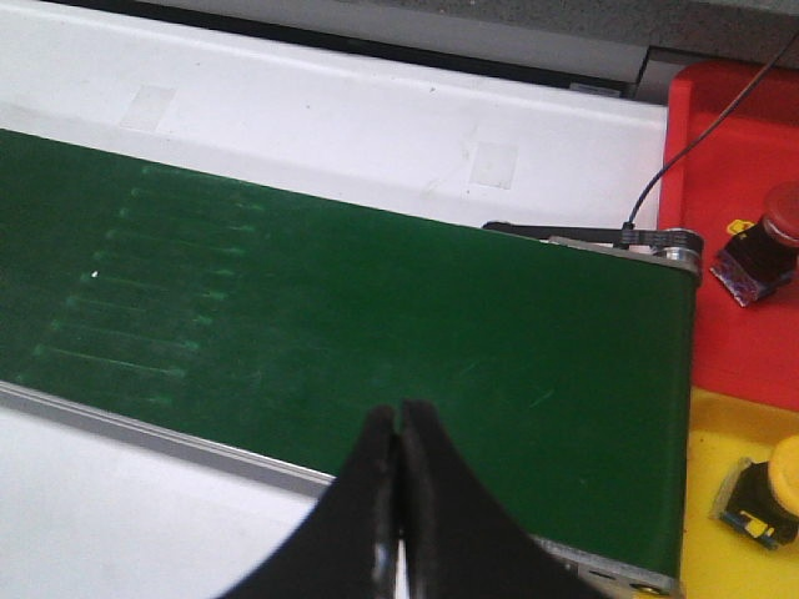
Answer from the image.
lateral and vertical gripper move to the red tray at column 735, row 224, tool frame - 19.9 cm to the right, 2.5 cm down.
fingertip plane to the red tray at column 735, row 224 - 26.5 cm.
